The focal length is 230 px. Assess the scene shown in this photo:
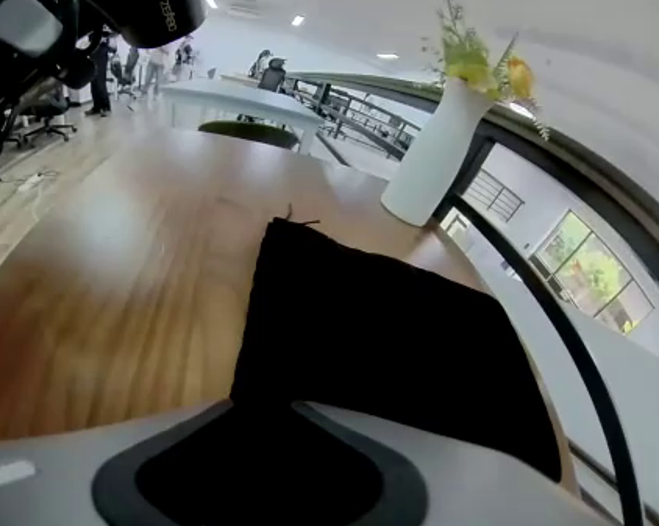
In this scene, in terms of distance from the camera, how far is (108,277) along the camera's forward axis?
0.400ft

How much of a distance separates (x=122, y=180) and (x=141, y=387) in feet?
0.848

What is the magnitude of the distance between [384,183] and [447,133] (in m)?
0.240

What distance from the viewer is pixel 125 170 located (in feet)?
0.743

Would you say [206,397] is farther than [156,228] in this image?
No

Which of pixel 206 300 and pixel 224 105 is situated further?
pixel 224 105

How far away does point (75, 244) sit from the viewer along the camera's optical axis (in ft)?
0.408

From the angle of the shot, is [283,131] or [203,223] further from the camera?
[283,131]

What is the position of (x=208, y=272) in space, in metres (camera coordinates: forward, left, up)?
(0.168, 0.094, -0.006)

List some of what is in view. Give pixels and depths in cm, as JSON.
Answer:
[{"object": "bag", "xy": [378, 331], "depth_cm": 16.9}]

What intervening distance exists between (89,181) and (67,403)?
0.265 meters

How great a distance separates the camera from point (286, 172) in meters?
0.394

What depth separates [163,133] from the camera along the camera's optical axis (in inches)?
14.51

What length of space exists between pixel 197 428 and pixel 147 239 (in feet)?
0.555

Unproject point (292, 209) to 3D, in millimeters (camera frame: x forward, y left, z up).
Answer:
(298, 45, 68)

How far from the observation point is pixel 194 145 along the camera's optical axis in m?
0.357

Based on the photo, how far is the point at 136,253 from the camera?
5.82 inches

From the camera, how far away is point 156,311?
0.409 feet
